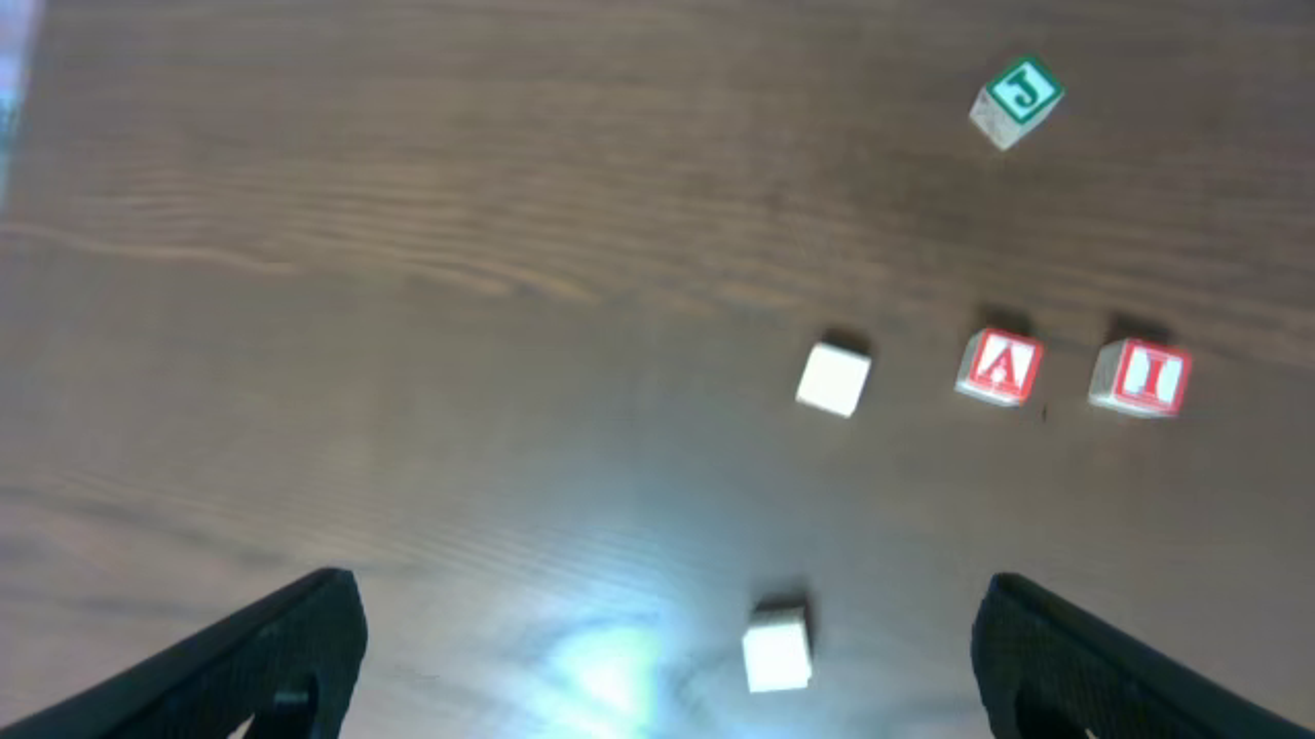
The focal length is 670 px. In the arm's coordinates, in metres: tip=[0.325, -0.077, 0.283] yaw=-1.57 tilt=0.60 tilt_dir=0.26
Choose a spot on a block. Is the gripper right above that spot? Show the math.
Block: at (1016, 101)
Going straight down, the gripper lands at: (748, 489)
Gap right in the image ≈ 0.142 m
Gap up in the image ≈ 0.206 m
Image right, in the arm's axes = (cos(yaw), sin(yaw)) = (cos(-1.57), sin(-1.57)) = (0.001, -1.000)
Image up, in the arm's axes = (-sin(yaw), cos(yaw)) = (1.000, 0.001)
Move = gap right × image right + gap up × image up = 0.142 × (0.001, -1.000) + 0.206 × (1.000, 0.001) = (0.206, -0.142) m
Target = tip + move = (0.325, -0.077) + (0.206, -0.142) = (0.531, -0.219) m
Length of the move = √(0.206² + (-0.142)²) = 0.250 m
Lined up (within 0.02 m)? 0.250 ≥ 0.02, so no
